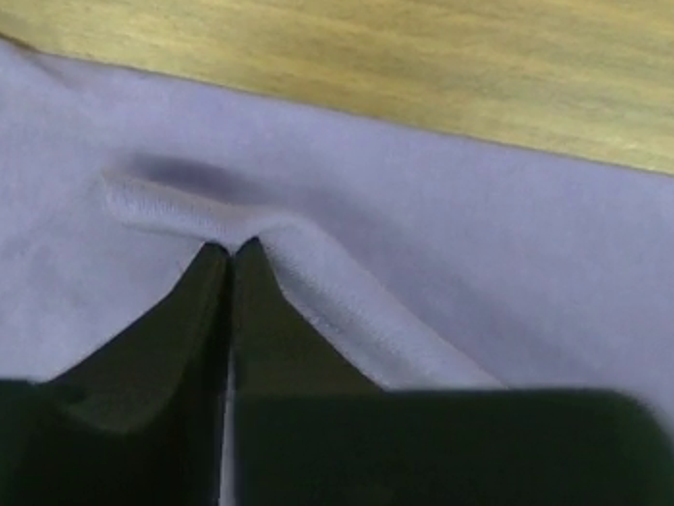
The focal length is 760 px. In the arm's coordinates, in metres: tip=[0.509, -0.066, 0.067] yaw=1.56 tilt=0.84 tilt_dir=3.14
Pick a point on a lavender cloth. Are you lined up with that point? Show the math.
Lavender cloth: at (20, 197)
Where the gripper would land if lowered vertically: (243, 218)
Gap right in the image ≈ -0.058 m
Gap up in the image ≈ 0.005 m
Image right, in the arm's axes = (cos(yaw), sin(yaw)) = (cos(1.56), sin(1.56)) = (0.011, 1.000)
Image up, in the arm's axes = (-sin(yaw), cos(yaw)) = (-1.000, 0.011)
Move = gap right × image right + gap up × image up = -0.058 × (0.011, 1.000) + 0.005 × (-1.000, 0.011) = (-0.006, -0.058) m
New position = tip + move = (0.509, -0.066) + (-0.006, -0.058) = (0.503, -0.124) m
Distance to move = √((-0.006)² + (-0.058)²) = 0.058 m
Lined up (within 0.02 m)? 0.058 ≥ 0.02, so no
